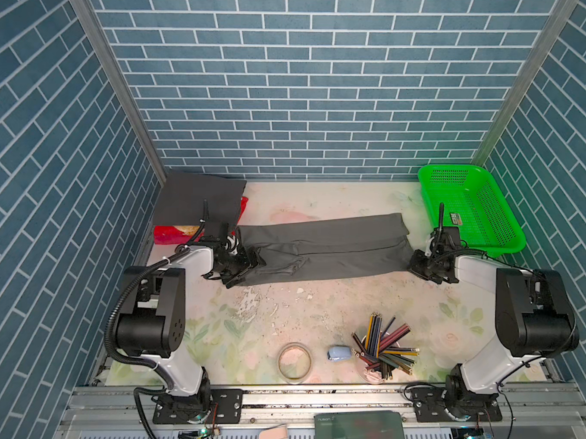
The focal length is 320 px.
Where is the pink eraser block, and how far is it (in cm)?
(280, 432), 70.4 cm
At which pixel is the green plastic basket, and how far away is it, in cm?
(472, 204), 116.4 cm
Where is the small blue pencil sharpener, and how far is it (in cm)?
(334, 353), 79.6 cm
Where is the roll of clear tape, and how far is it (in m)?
(294, 359), 0.825 m
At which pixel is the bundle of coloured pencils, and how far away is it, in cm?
(380, 351), 75.8 cm
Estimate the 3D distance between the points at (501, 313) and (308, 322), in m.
0.509
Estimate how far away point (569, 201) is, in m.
0.799
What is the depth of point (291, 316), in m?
0.899
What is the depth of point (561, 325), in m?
0.479
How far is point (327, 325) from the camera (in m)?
0.880
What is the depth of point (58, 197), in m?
0.727
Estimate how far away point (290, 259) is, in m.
0.992
